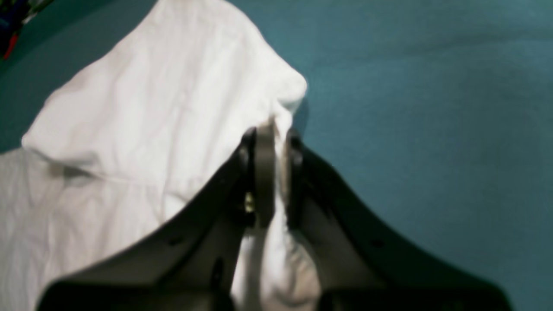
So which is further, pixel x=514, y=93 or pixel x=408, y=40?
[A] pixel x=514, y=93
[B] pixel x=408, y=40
B
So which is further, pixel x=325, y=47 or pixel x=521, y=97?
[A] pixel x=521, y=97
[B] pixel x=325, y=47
B
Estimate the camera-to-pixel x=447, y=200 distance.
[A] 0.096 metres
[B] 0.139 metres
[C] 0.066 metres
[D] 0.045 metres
A
